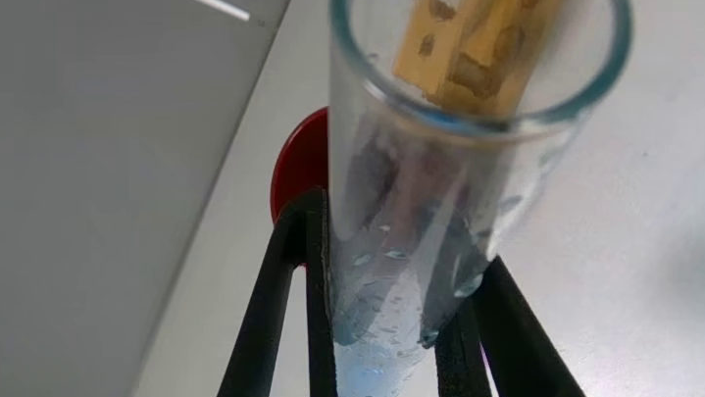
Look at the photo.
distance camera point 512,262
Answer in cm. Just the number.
34.4
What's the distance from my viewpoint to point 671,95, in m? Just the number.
0.308
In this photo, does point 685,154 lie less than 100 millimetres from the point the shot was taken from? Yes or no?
no
